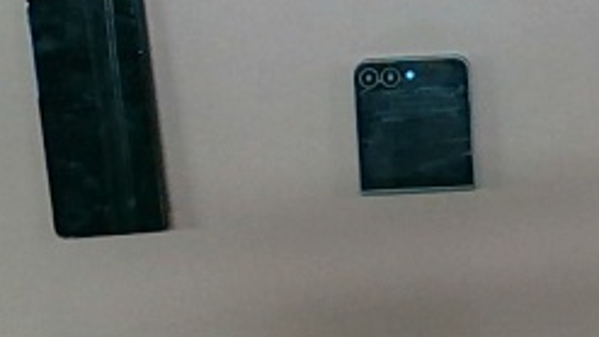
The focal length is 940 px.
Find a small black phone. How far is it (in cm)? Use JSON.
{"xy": [107, 187], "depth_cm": 59.0}
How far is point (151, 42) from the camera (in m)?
0.59
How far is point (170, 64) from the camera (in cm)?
59.0
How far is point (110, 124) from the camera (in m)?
0.59
